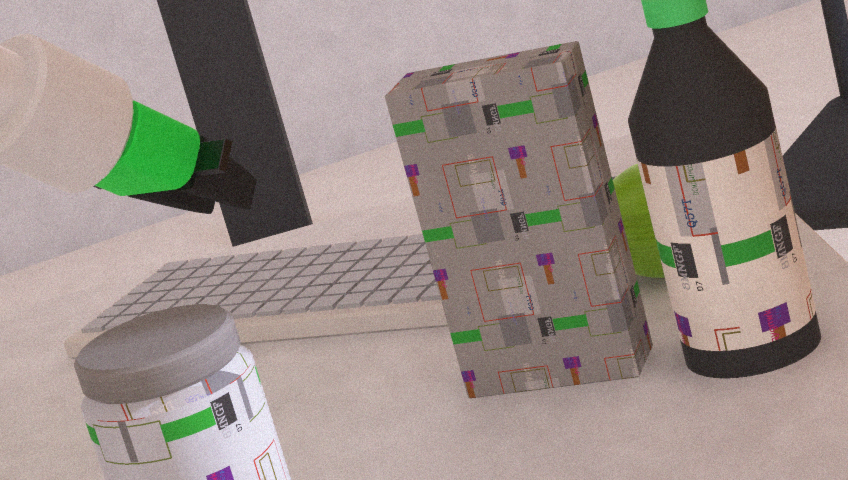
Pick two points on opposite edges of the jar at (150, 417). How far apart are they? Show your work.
Physical size ≈ 7.1 cm
Opposite edges: (90, 436), (260, 383)
Size in the image = √((260 - 90)² + (436 - 383)²) = 178 px
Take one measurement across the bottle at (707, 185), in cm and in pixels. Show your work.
Physical size ≈ 6.8 cm
Opposite edges: (646, 199), (784, 168)
Size in the image = √((784 - 646)² + (199 - 168)²) = 141 px
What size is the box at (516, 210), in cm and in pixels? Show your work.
Physical size ≈ 17.2 cm
Opposite edges: (479, 59), (559, 386)
Size in the image = √((559 - 479)² + (386 - 59)²) = 337 px
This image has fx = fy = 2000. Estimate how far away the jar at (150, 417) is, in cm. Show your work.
Depth = focal length · physical size / size in the image = 2000 · 7.1 / 178 = 79.8 cm
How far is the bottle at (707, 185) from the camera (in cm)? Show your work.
Depth = focal length · physical size / size in the image = 2000 · 6.8 / 141 = 96.5 cm
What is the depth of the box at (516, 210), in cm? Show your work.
Depth = focal length · physical size / size in the image = 2000 · 17.2 / 337 = 102.1 cm
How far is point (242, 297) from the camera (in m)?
1.252
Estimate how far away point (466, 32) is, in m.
4.765
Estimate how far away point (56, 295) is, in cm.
428.9
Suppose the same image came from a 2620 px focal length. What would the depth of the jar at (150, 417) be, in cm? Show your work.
Depth = focal length · physical size / size in the image = 2620 · 7.1 / 178 = 104.5 cm
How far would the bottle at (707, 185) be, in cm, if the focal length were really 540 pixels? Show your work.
Depth = focal length · physical size / size in the image = 540 · 6.8 / 141 = 26.0 cm
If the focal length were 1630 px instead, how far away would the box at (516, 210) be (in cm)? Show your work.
Depth = focal length · physical size / size in the image = 1630 · 17.2 / 337 = 83.2 cm
